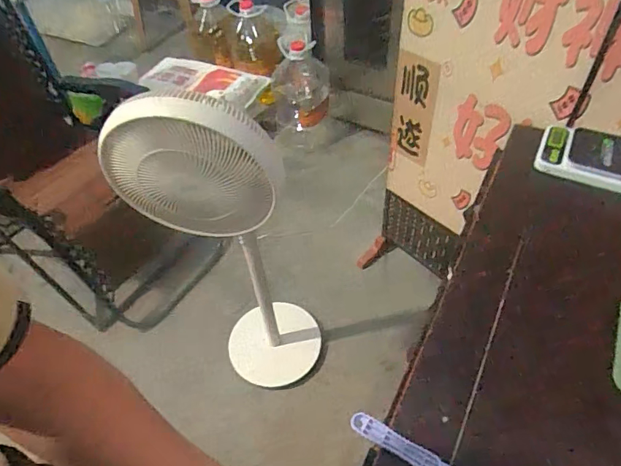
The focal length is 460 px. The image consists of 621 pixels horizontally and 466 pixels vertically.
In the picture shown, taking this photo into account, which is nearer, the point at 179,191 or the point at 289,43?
the point at 179,191

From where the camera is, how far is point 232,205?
0.905m

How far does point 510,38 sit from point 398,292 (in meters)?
1.045

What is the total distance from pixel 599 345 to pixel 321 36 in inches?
68.23

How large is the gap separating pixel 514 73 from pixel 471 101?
0.154 metres

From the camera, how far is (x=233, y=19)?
2554mm

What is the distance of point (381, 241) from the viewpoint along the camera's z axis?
1.840m

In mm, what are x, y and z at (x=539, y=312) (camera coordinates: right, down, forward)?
(392, 136, 779)

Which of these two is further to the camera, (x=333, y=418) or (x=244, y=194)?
(x=333, y=418)

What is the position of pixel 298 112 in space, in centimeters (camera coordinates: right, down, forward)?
(-5.8, -60.6, 232.1)

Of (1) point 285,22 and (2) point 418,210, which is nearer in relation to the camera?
(2) point 418,210

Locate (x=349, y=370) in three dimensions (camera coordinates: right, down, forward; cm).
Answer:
(13.5, 47.3, 158.3)

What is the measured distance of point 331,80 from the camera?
231.7cm

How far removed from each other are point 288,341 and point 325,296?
329 millimetres

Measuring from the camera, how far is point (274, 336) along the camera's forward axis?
1649mm

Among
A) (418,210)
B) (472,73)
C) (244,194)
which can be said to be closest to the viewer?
(244,194)

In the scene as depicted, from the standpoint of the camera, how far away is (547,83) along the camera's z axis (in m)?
1.017

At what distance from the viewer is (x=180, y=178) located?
0.851 meters

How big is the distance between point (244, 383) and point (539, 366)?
107.5 cm

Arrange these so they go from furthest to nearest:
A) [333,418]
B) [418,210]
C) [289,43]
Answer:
[289,43] > [418,210] > [333,418]

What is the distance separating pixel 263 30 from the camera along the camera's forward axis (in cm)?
261.3

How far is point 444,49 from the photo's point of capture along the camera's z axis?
1.188 meters

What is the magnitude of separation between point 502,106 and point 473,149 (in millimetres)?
165
